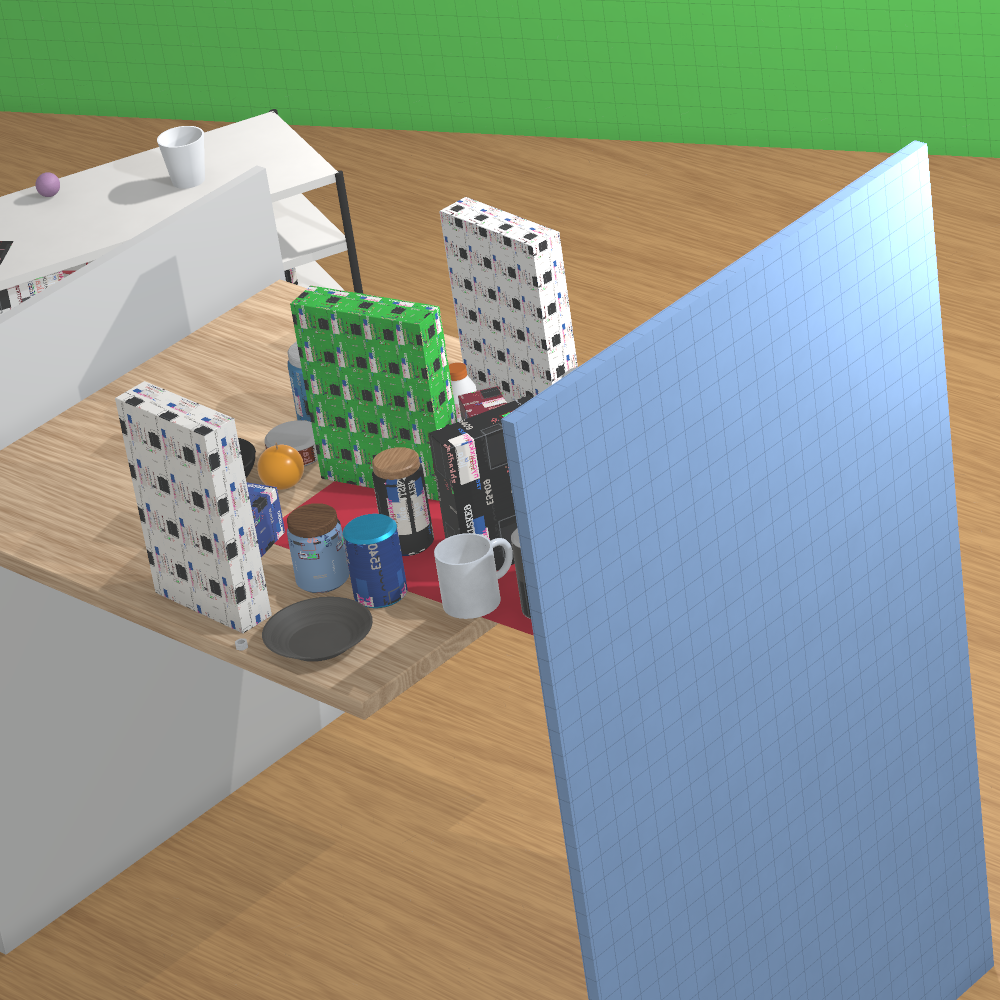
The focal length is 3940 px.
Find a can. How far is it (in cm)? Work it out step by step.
Pixel: (375, 560)
Endpoints: (367, 514), (382, 607)
Size in pixels = √((382 - 367)² + (607 - 514)²) = 94 px
True size ≈ 12.7 cm
Distance from the camera = focal length × true size / size in pixels = 3940 × 12.7 / 94 = 532.3 cm
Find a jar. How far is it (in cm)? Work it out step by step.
Pixel: (404, 497)
Endpoints: (393, 448), (411, 554)
Size in pixels = √((411 - 393)² + (554 - 448)²) = 108 px
True size ≈ 15.0 cm
Distance from the camera = focal length × true size / size in pixels = 3940 × 15.0 / 108 = 547.2 cm
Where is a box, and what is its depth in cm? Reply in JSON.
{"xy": [508, 299], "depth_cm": 564.0}
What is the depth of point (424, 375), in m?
5.439
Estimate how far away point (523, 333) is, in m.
5.650
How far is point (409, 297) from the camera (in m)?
7.812
